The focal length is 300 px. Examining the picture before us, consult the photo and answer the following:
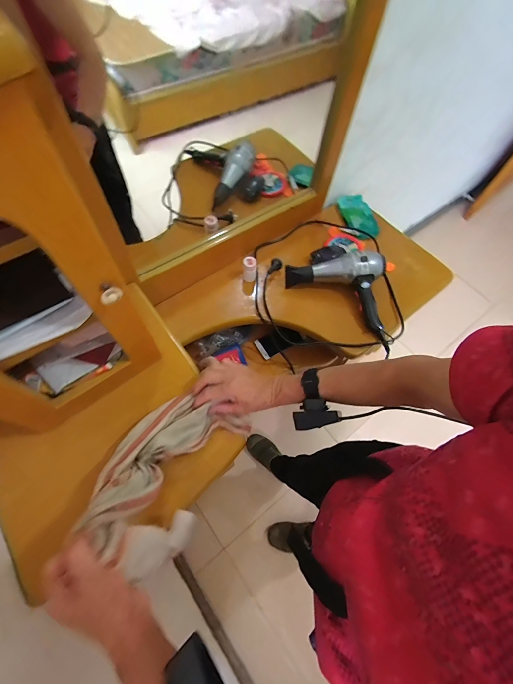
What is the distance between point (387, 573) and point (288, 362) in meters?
0.61

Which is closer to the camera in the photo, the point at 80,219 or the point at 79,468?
the point at 80,219

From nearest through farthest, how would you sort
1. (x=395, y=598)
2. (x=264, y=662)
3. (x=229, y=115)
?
(x=395, y=598) → (x=264, y=662) → (x=229, y=115)

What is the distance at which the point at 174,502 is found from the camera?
0.47 meters

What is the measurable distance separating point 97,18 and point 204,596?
9.594 ft

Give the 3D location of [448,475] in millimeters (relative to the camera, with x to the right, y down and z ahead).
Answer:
(147, 102, 228)

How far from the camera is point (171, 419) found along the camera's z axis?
1.619 feet

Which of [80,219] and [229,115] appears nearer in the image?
[80,219]

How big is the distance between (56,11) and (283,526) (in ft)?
5.28

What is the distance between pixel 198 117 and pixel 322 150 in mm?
1347

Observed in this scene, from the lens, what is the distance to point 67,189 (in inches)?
9.89

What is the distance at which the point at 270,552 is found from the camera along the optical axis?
3.726ft

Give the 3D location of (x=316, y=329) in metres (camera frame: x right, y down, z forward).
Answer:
(0.169, -0.036, 0.840)

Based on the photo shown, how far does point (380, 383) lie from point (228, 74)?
6.043 ft

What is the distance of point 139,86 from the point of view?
6.616 feet

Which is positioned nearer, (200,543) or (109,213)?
(109,213)

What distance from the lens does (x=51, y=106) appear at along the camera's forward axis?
1.199 feet

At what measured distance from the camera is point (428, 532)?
0.715ft

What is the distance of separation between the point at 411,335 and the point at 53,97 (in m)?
2.23

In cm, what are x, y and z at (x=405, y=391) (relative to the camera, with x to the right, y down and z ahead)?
(20.3, 6.7, 40.7)

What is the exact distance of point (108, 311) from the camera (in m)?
0.38

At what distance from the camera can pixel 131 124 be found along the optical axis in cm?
186.4

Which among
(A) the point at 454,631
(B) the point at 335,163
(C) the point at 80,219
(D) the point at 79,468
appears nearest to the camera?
(A) the point at 454,631
